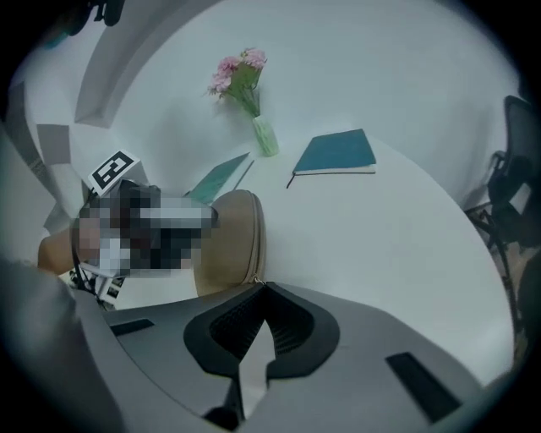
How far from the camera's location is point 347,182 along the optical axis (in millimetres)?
176

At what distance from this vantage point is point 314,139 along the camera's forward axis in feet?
1.067

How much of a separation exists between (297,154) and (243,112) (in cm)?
23.2

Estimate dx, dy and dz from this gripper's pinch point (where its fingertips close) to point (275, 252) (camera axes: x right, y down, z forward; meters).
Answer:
(0.015, -0.013, 0.042)

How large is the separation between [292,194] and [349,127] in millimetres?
365

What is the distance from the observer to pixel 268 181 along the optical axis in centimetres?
27.5

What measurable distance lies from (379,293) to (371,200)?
0.113m

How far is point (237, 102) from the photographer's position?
319mm

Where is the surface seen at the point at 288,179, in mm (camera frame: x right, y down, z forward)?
(39, -77, 247)

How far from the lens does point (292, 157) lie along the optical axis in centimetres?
31.7

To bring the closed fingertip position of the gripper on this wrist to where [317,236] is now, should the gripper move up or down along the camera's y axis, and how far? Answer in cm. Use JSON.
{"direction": "up", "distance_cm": 3.3}

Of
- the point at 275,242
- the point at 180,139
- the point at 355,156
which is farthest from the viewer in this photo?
the point at 180,139

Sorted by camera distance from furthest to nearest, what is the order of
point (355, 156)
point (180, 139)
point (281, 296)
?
point (180, 139) → point (355, 156) → point (281, 296)

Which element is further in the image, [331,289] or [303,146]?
[303,146]

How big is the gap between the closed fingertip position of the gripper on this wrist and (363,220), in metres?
0.126

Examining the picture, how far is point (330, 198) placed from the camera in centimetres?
16.9

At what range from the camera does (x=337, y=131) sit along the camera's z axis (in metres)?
0.348

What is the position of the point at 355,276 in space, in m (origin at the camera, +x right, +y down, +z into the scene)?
(0.077, 0.051, 0.096)

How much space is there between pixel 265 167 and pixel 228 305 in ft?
1.102

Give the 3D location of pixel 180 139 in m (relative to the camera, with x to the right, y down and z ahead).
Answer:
(-0.355, -0.319, 0.406)

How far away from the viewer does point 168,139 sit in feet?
1.320

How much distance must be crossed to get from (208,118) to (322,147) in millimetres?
393

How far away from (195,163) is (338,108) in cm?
57.5

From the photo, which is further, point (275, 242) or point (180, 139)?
point (180, 139)

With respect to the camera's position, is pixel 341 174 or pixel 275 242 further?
pixel 341 174

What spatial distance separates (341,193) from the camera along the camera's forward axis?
16.7 cm

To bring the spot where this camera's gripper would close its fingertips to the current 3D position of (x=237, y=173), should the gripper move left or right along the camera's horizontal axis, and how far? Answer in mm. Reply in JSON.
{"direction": "left", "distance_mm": 78}
